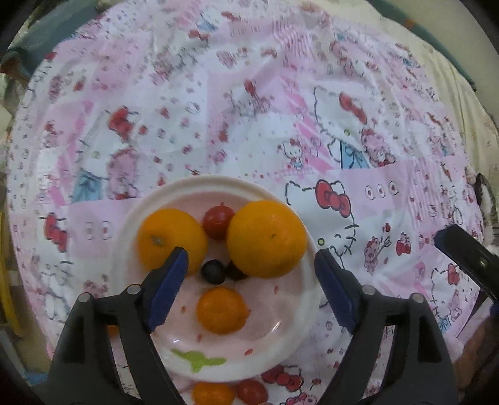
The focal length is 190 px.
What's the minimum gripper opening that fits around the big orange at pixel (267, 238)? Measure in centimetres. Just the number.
6.2
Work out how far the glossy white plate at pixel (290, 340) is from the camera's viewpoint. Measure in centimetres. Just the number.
14.0
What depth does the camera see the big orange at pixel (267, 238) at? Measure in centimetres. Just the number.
13.4
